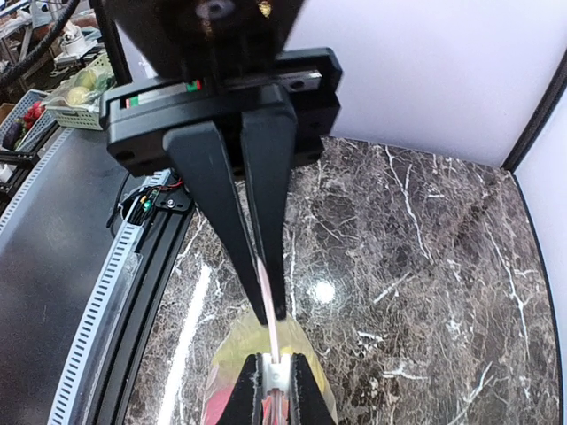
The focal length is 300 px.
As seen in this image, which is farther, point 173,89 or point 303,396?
point 173,89

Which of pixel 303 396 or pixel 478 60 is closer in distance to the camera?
pixel 303 396

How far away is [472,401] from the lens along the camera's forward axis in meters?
0.325

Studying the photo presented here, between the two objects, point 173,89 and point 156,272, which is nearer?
point 173,89

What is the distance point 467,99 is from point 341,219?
40.5cm

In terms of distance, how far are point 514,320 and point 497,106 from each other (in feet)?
1.514

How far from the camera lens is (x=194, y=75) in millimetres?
100

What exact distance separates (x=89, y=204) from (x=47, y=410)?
1.314 ft

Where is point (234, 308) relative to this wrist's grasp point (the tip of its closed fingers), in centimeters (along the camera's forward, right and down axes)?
(33.4, -6.0, 8.8)

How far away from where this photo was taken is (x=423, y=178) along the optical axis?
58.0cm

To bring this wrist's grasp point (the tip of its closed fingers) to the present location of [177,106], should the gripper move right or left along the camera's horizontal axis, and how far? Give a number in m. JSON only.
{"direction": "left", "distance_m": 0.035}

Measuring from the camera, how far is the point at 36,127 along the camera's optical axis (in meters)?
0.850

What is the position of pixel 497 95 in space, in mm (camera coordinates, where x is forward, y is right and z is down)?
(515, 494, -262)

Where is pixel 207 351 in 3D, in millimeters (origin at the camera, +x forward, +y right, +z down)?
(389, -95, 193)

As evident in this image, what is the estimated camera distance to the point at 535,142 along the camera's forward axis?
1.766 ft

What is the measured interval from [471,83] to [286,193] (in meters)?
0.643

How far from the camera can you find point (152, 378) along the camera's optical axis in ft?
1.184

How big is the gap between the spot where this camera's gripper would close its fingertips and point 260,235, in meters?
0.046

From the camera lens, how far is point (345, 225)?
0.513m

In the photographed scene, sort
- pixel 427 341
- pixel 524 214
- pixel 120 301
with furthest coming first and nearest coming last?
pixel 524 214 → pixel 120 301 → pixel 427 341

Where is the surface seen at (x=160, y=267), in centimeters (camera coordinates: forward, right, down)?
(46.4, -18.5, 8.9)

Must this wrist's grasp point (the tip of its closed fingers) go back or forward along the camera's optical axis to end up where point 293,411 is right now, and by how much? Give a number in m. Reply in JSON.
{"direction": "back", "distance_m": 0.030}

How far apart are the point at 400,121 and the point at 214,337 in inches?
22.93

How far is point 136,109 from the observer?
9.9 centimetres

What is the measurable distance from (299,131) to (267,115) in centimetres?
4.5

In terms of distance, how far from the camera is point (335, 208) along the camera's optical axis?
53.4 centimetres

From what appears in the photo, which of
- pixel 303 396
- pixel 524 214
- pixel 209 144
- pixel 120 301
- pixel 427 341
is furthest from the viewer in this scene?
pixel 524 214
